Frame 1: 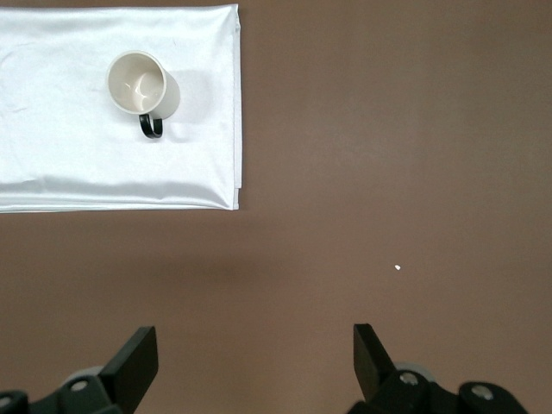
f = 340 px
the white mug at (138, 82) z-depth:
59 cm
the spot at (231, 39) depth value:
57 cm
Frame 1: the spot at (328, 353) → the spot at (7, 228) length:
64 cm
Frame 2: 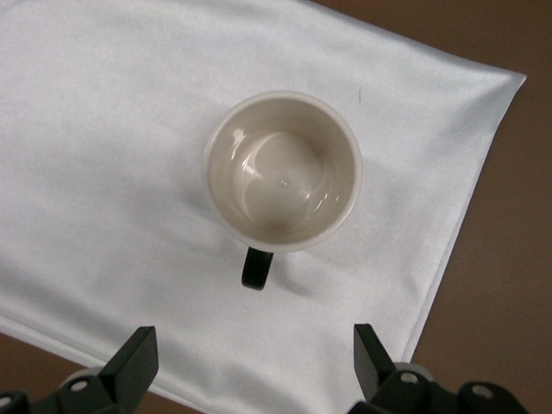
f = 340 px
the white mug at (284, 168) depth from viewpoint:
28 cm
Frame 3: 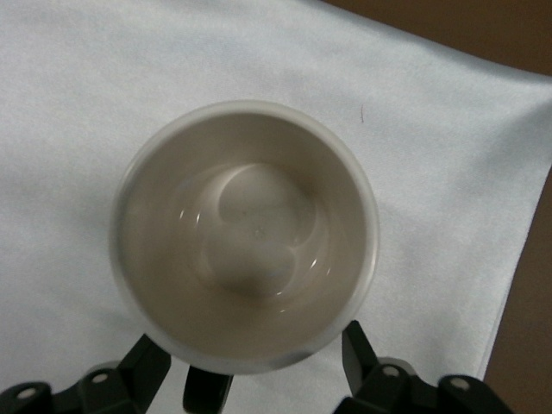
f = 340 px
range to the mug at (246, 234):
20 cm
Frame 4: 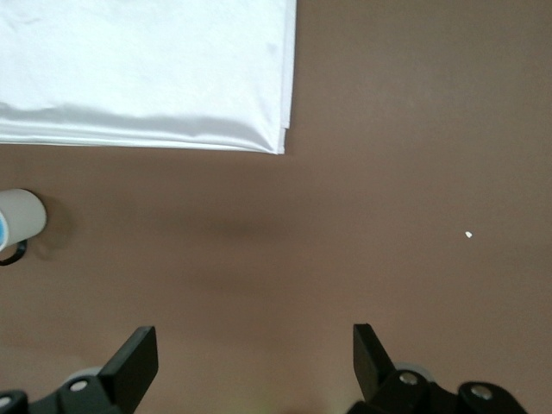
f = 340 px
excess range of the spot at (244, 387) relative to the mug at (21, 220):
9 cm
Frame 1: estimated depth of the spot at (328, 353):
62 cm
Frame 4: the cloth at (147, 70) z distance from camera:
50 cm
